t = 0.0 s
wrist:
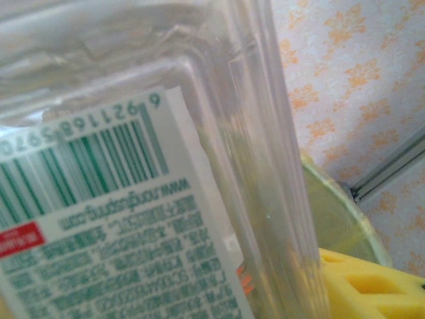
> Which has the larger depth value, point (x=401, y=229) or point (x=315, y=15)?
Point (x=401, y=229).
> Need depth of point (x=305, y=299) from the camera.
6 cm.
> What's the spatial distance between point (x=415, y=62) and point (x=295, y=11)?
21 cm.
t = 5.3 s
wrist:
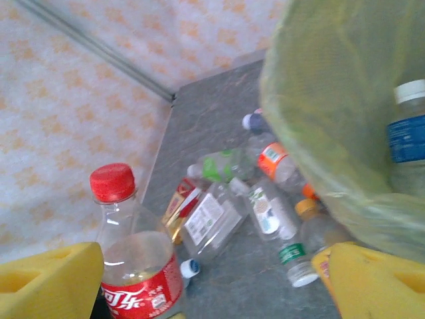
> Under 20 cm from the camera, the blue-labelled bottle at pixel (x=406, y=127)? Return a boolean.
False
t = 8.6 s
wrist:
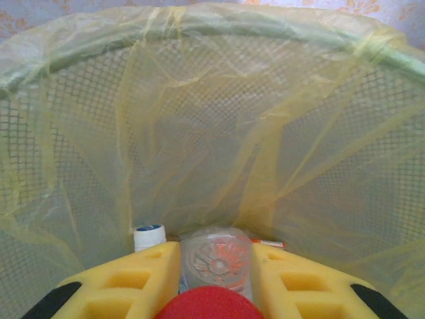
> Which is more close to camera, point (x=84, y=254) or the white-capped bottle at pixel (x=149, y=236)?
Point (x=84, y=254).
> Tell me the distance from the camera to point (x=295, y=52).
12 cm.
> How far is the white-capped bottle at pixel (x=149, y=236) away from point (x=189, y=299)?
19 cm.
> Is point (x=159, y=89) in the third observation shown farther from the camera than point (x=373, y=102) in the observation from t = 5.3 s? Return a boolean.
False
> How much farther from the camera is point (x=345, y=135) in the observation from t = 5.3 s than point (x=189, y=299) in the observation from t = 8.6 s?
18 cm.
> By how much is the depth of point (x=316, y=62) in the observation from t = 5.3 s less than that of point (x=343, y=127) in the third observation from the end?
29 cm.
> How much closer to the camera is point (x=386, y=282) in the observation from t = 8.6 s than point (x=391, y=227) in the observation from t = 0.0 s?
41 cm.
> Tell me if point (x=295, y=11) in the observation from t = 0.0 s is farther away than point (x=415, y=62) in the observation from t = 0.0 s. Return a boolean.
False
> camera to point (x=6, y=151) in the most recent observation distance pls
11 cm.
